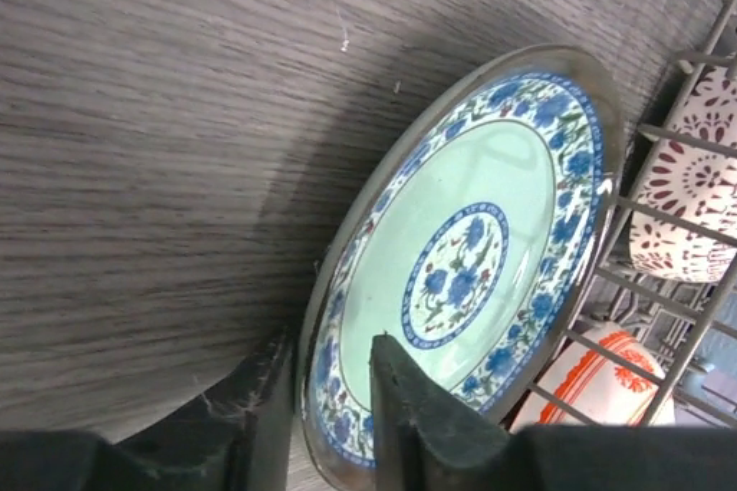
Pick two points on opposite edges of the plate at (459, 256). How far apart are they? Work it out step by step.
Real size ≈ 14.5 cm
Edge pixels: (342, 490), (569, 48)
Apparent size = √((569 − 342)² + (490 − 48)²) = 497 px
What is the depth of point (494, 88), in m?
0.148
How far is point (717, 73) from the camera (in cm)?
23.5
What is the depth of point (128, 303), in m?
0.113
